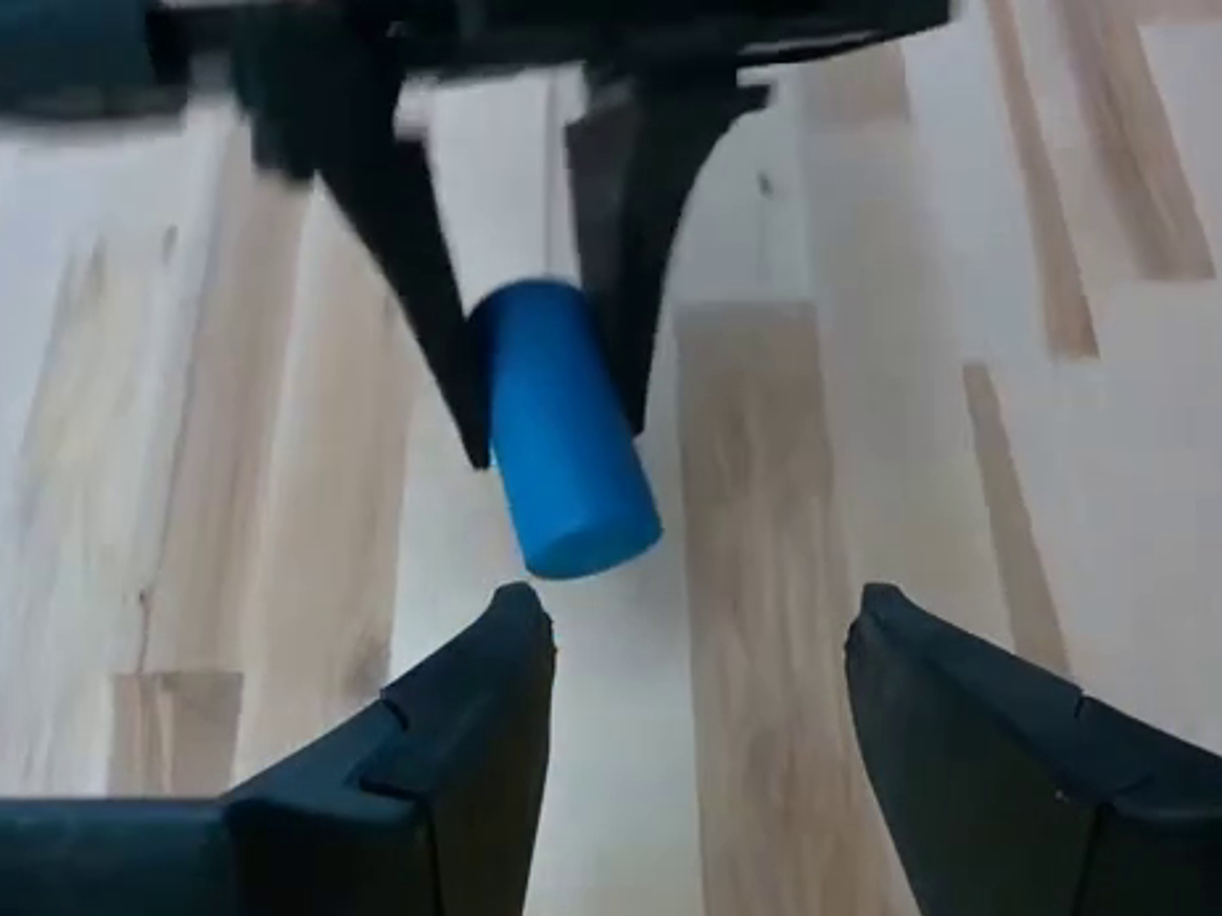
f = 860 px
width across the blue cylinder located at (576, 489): 0.03 metres.
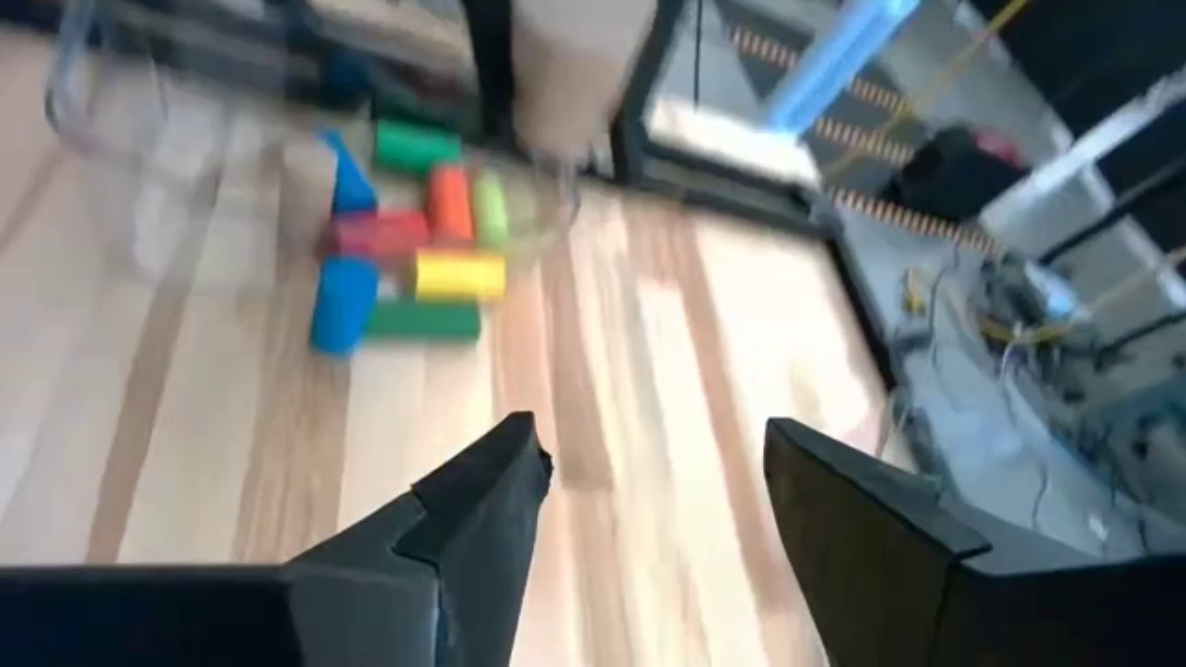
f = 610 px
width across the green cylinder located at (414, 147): 0.03 metres.
